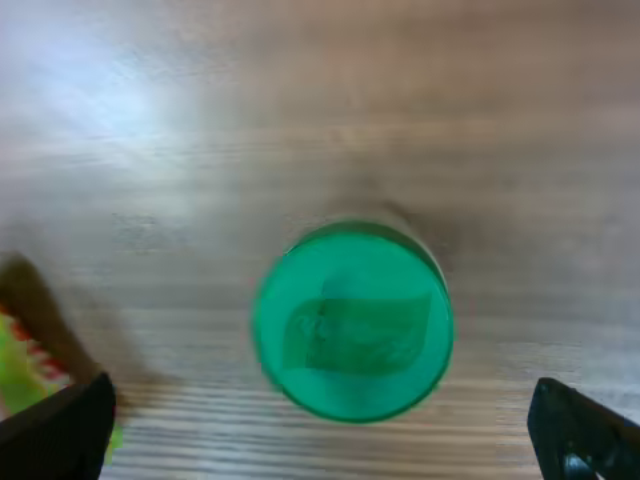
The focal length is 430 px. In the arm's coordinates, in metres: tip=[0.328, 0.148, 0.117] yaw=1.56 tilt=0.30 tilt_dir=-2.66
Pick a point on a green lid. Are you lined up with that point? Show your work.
Green lid: pixel (354, 314)
Going straight down, the gripper lands at: (340, 328)
Gap right in the image ≈ 0.004 m
Gap up in the image ≈ 0.005 m
Image right, in the arm's axes = (cos(yaw), sin(yaw)) = (cos(1.56), sin(1.56)) = (0.011, 1.000)
Image up, in the arm's axes = (-sin(yaw), cos(yaw)) = (-1.000, 0.011)
Move = gap right · image right + gap up · image up = 0.004 · (0.011, 1.000) + 0.005 · (-1.000, 0.011) = (-0.005, 0.004) m
Target = tip + move = (0.328, 0.148) + (-0.005, 0.004) = (0.323, 0.152) m
Length of the move = √((-0.005)² + 0.004²) = 0.006 m
Lined up (within 0.02 m)? 0.006 < 0.02, so yes
